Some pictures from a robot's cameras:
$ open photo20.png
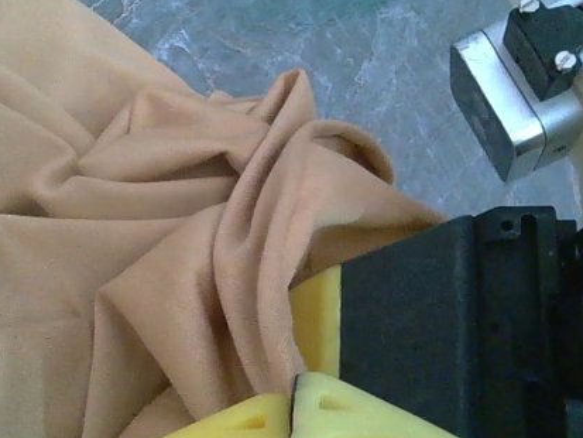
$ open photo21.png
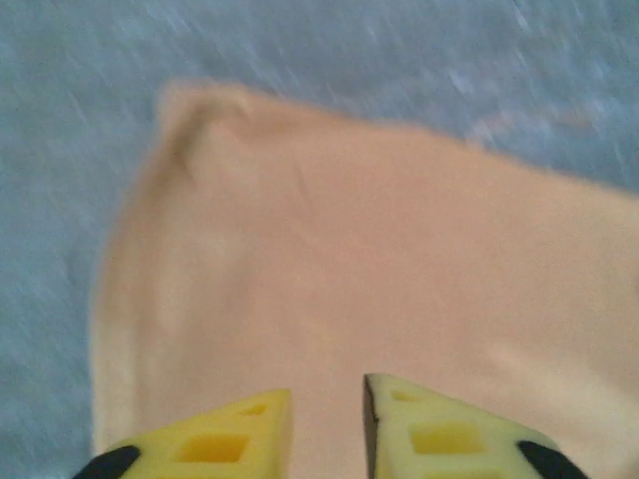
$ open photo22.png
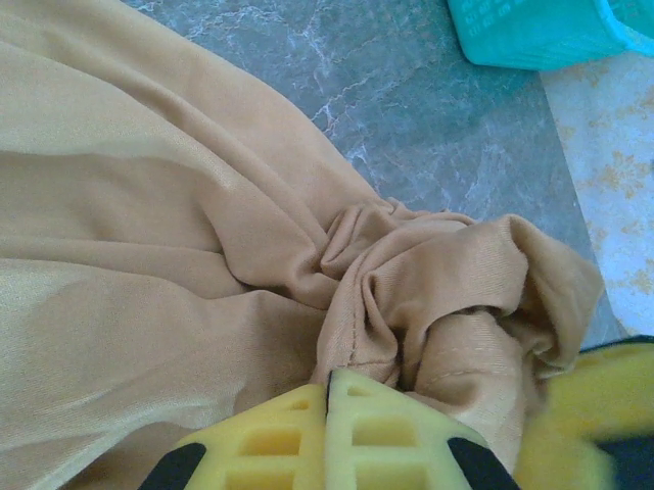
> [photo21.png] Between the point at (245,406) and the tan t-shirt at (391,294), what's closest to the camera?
I'd say the point at (245,406).
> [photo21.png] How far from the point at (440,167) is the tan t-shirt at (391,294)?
I get 2.5 inches.
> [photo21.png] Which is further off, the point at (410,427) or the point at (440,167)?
The farther one is the point at (440,167).
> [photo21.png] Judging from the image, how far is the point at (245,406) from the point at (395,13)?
I'd say 7.1 inches.
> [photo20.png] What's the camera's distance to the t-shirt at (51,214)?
Somewhere near 6.4 inches.
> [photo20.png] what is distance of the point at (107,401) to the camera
The camera is 6.1 inches from the point at (107,401).
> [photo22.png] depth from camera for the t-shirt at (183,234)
5.5 inches from the camera.
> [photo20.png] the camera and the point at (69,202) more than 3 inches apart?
Yes.
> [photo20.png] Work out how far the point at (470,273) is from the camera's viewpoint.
It's roughly 5.1 inches from the lens.
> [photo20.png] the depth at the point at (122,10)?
Looks like 9.0 inches.
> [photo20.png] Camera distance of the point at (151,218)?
Its depth is about 6.6 inches.
